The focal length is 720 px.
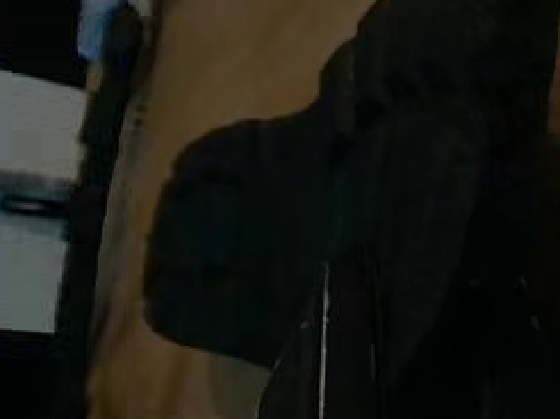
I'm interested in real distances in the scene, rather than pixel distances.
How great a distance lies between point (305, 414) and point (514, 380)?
0.020 meters

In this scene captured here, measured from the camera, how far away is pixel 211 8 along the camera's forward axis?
1.274ft

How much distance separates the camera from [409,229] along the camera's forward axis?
80 millimetres

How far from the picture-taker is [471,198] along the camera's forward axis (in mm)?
71

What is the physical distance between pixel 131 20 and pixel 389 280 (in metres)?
0.433

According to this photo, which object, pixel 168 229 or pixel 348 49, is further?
pixel 168 229

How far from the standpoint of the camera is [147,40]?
1.620 ft

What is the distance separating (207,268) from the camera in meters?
0.189

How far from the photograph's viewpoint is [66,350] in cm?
44.9

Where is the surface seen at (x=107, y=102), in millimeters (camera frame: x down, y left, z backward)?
(-69, 108, -467)

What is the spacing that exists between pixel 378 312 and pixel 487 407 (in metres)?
0.016

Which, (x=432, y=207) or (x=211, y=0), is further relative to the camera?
(x=211, y=0)

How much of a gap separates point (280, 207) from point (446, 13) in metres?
0.077

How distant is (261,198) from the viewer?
0.554 ft

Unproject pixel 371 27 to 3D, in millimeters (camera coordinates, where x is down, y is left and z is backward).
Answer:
(-30, -15, -115)

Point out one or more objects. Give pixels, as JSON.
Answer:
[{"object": "black cloth", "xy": [411, 159]}]

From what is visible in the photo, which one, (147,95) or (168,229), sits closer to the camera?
(168,229)

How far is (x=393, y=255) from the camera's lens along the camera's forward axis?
81 millimetres
